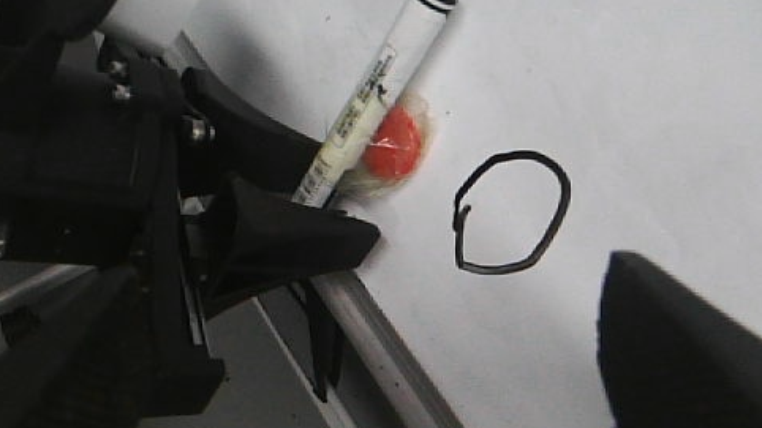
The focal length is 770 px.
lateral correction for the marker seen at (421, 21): right
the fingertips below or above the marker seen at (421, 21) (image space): below
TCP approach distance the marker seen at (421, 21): 15.5 centimetres
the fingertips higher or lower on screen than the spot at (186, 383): higher
